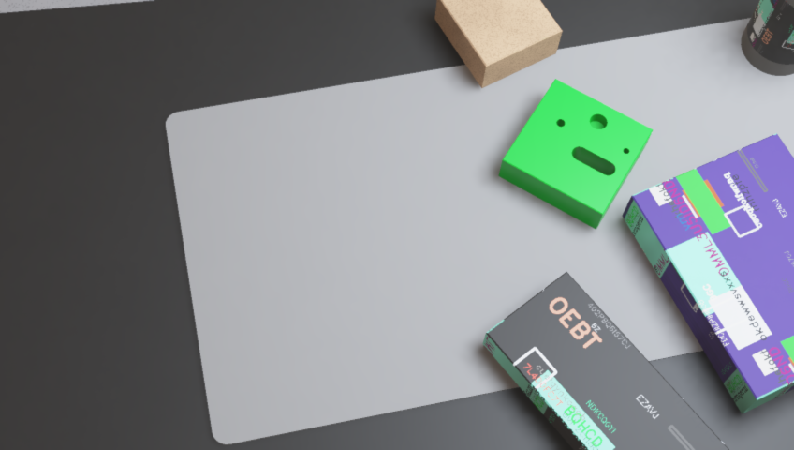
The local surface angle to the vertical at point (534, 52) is 0°.
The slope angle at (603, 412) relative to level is 0°.
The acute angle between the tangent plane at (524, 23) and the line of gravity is 90°.
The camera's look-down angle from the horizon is 65°.
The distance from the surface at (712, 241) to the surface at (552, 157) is 4 in.
